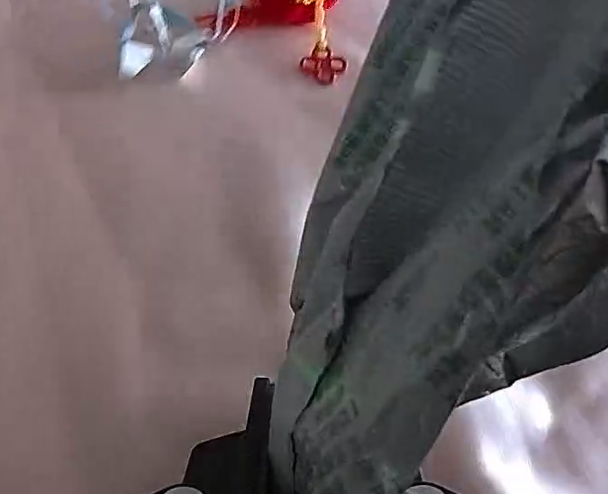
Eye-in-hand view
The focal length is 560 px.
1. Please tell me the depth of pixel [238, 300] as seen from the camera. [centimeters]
It's about 14.5 cm away.
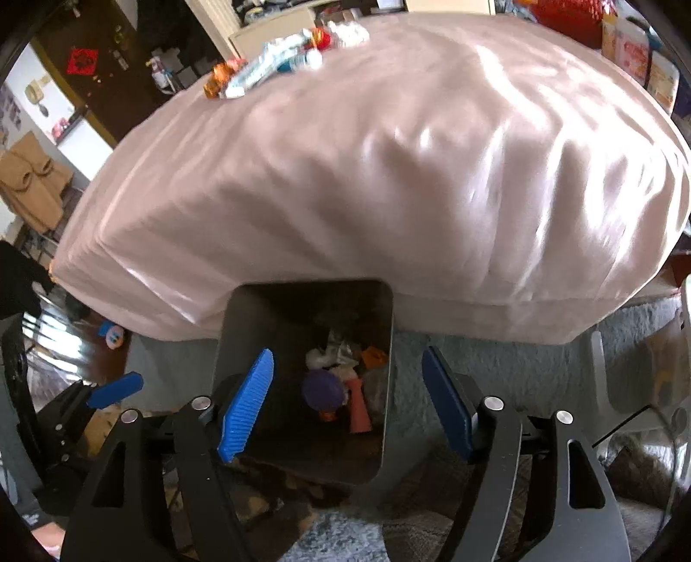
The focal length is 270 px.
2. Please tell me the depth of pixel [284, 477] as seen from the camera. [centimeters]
It's about 36.4 cm away.
